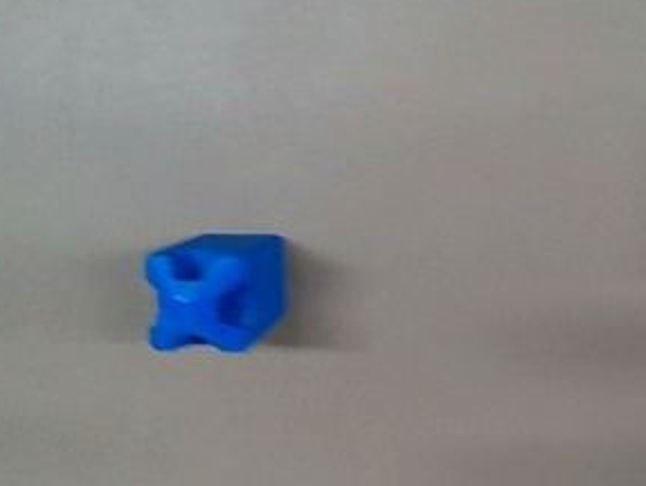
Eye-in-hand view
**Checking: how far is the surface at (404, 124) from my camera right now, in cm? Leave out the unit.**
45.8

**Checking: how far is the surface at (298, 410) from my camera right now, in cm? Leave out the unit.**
48.7

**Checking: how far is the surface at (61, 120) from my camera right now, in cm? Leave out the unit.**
48.9

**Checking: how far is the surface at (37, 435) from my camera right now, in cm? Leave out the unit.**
51.4

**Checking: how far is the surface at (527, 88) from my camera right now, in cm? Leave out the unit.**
44.4

